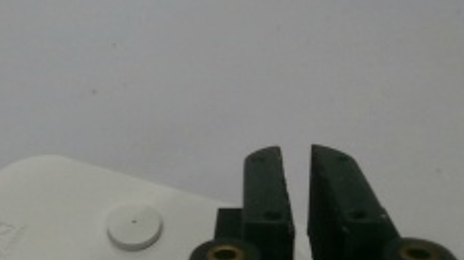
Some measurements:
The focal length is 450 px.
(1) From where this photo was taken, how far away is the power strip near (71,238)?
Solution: 117 mm
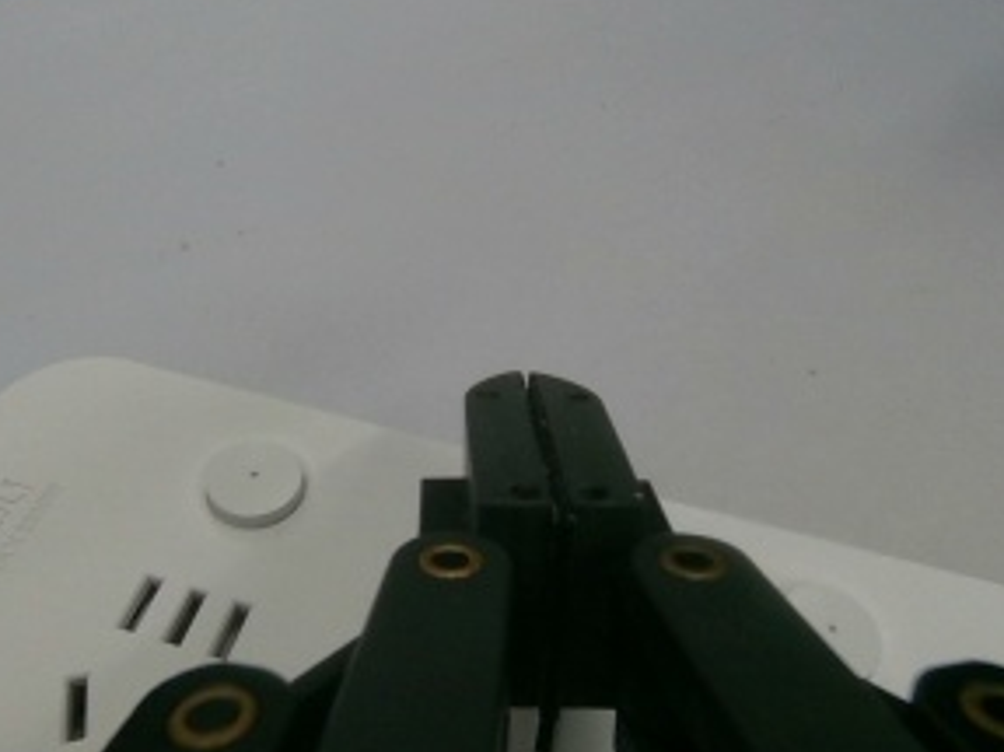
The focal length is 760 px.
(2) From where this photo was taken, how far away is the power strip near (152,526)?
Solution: 106 mm
